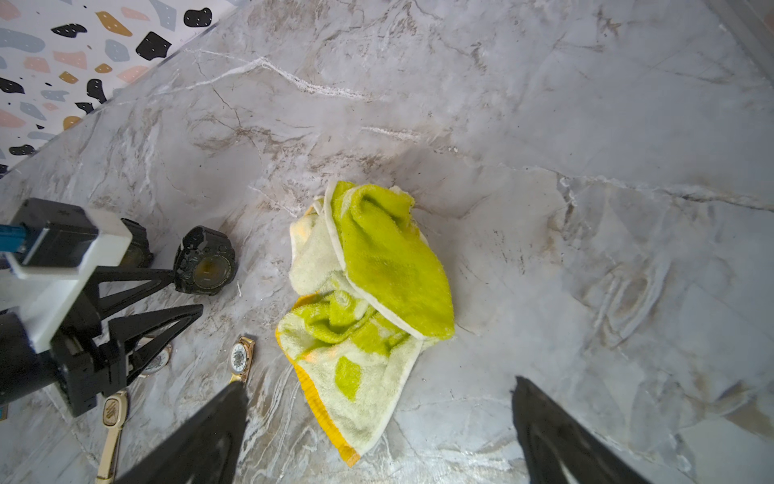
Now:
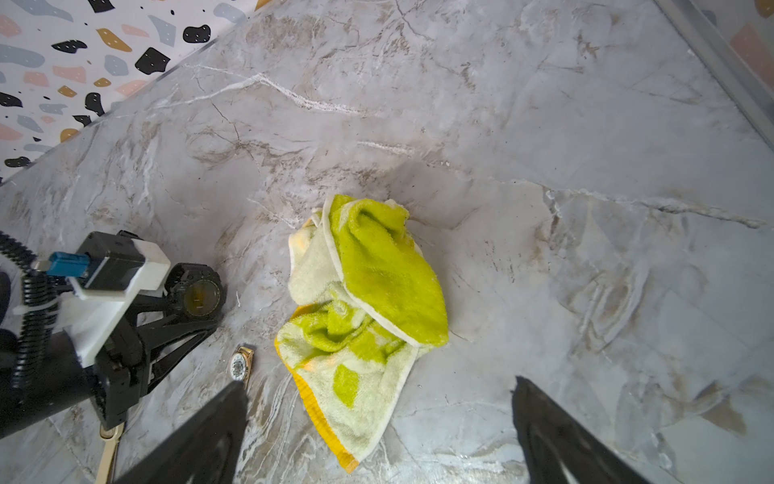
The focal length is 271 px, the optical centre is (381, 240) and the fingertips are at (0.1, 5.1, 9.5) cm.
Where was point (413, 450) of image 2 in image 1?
[417, 445]
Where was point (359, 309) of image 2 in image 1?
[362, 299]
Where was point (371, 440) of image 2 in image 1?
[374, 434]
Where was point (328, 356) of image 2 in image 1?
[329, 347]
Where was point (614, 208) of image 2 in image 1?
[634, 196]
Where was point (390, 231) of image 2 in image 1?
[395, 218]
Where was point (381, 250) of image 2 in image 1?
[385, 238]
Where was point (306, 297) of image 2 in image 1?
[307, 286]
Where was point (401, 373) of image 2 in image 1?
[404, 366]
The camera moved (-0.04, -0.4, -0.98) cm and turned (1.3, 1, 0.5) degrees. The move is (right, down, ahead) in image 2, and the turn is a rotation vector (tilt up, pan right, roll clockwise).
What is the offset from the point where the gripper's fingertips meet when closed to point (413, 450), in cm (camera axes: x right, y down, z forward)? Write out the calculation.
In image 1: (417, 445)
Lens distortion: small
Corrected for the turn = (417, 445) rotated by (-1.3, -1, -0.5) degrees = (415, 454)
Parallax in y = 454 - 450 = 4 px, too small to triangulate
Estimated depth ≈ 22.9 cm
Right of the camera ≈ 2.8 cm
Down from the camera ≈ 16.6 cm
Offset = (right, down, depth) - fingertips = (2.8, 16.6, 22.9) - (0.1, 5.1, 9.5) = (2.7, 11.5, 13.4) cm
Is that point where the fingertips would close? no
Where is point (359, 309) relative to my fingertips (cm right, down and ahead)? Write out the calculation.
In image 1: (362, 299)
Lens distortion: small
Corrected for the turn = (362, 299) rotated by (-1.3, -1, -0.5) degrees = (358, 306)
Parallax in y = 306 - 309 = -3 px, too small to triangulate
Estimated depth ≈ 24.1 cm
Right of the camera ≈ -1.9 cm
Down from the camera ≈ 5.7 cm
Offset = (right, down, depth) - fingertips = (-1.9, 5.7, 24.1) - (0.1, 5.1, 9.5) = (-2.0, 0.6, 14.6) cm
Is that point where the fingertips would close? no
